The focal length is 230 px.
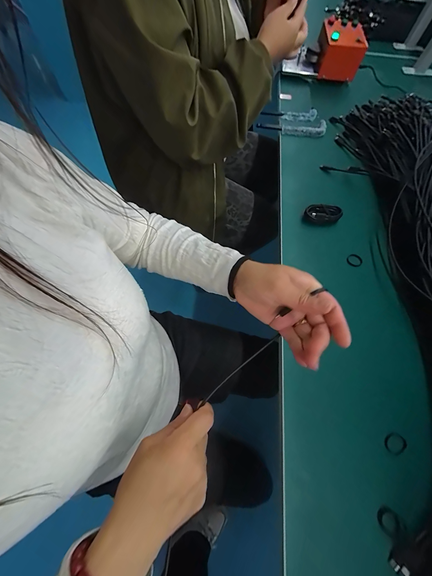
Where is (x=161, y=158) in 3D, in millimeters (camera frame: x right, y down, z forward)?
(-125, -299, 523)

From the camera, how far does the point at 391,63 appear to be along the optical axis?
0.742 meters

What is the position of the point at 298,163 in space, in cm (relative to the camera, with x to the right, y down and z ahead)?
(20.6, -30.8, 56.6)

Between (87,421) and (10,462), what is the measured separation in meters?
0.044

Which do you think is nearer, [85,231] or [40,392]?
[40,392]

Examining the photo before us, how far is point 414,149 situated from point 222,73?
1.369 ft

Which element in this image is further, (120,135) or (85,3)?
(120,135)

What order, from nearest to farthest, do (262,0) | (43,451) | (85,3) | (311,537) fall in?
(43,451), (311,537), (85,3), (262,0)

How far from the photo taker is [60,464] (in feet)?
0.516

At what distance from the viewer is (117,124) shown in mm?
492

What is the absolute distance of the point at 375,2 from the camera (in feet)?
2.569

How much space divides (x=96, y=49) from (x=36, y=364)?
50.3cm

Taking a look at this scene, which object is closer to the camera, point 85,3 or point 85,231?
point 85,231

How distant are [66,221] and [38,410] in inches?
5.74

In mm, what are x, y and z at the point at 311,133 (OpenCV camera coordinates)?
(238, -389, 571)

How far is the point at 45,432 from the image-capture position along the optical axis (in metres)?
0.155

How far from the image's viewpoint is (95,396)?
178 mm

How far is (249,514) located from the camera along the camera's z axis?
69.5cm

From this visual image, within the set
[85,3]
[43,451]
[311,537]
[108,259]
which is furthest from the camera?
[85,3]

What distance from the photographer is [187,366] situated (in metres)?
0.478

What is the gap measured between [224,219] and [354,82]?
1.880 ft

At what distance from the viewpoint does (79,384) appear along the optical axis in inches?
6.84

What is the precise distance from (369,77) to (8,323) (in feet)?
3.363
